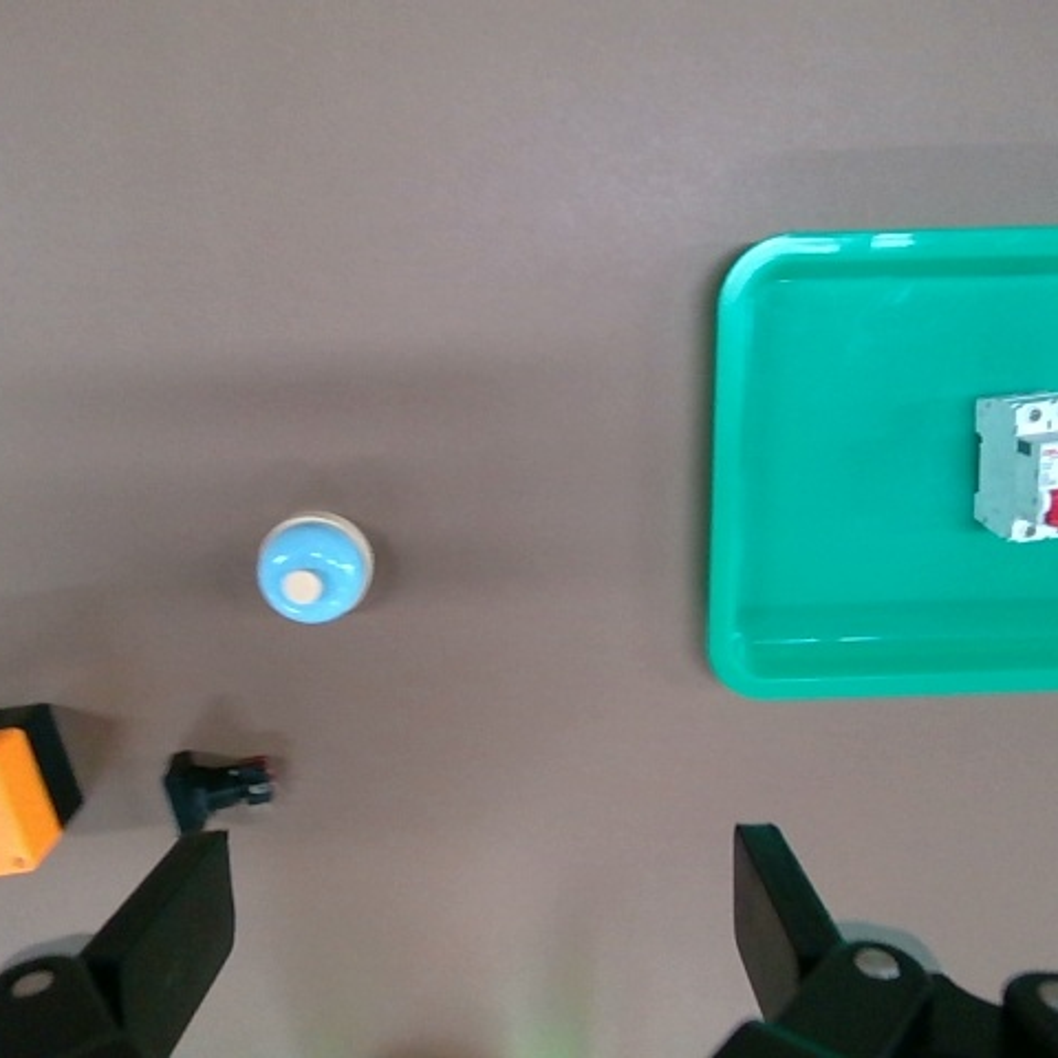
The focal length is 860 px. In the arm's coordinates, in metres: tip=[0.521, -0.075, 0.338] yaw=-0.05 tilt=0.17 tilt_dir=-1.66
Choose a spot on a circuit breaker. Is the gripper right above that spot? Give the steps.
Circuit breaker: pixel (1045, 468)
Spot straight below the gripper: (517, 467)
Error right in the picture: about 0.271 m
Error up in the picture: about 0.012 m
Picture right, in the arm's axes = (cos(yaw), sin(yaw)) = (cos(-0.05), sin(-0.05)) = (0.999, -0.050)
Picture up, in the arm's axes = (-sin(yaw), cos(yaw)) = (0.050, 0.999)
Move = error right * picture right + error up * picture up = 0.271 * (0.999, -0.050) + 0.012 * (0.050, 0.999) = (0.271, -0.002) m
Target = tip + move = (0.521, -0.075) + (0.271, -0.002) = (0.792, -0.077) m
Length of the move = sqrt(0.271^2 + (-0.002)^2) = 0.271 m
Lined up (within 0.02 m)? 0.271 >= 0.02, so no
